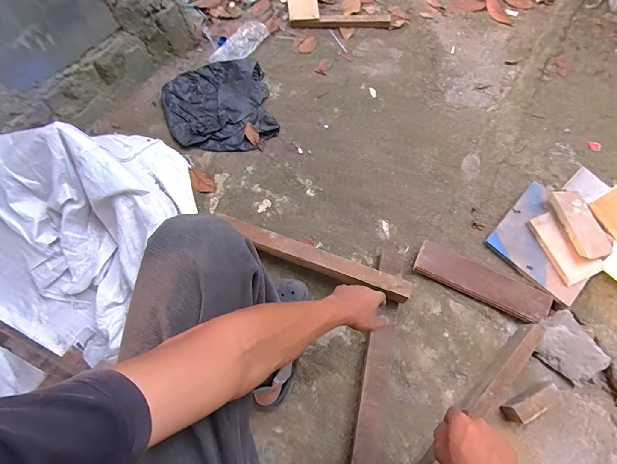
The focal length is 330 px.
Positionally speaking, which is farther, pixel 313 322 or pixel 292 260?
pixel 292 260

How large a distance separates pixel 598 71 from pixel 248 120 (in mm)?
1214

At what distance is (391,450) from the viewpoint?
0.709 meters

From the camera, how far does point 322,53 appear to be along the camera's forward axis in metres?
1.130

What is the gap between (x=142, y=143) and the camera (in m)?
0.913

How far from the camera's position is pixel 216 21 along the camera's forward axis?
1190mm

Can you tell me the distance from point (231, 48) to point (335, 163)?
0.571 m

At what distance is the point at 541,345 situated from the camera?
2.527 feet

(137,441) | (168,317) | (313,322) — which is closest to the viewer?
(137,441)

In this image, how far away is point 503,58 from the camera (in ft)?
3.770

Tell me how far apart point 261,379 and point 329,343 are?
0.472m

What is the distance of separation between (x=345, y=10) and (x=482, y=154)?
72.9cm

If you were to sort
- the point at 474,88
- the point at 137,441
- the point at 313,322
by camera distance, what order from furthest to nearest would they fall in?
the point at 474,88, the point at 313,322, the point at 137,441

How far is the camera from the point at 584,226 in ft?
2.743

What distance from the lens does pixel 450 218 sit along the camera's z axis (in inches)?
35.67

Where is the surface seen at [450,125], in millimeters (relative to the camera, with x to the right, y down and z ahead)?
(443, -331, 1019)

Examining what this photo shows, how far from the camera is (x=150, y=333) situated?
0.310m

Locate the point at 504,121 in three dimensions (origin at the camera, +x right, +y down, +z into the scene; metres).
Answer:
(0.615, -0.345, 1.027)

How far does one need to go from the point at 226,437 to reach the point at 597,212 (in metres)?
1.052

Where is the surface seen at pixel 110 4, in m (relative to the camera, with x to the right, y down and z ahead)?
(-0.562, -0.642, 0.927)

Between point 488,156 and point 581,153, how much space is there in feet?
0.958

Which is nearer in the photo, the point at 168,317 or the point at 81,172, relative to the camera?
the point at 168,317

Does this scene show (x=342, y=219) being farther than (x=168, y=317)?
Yes
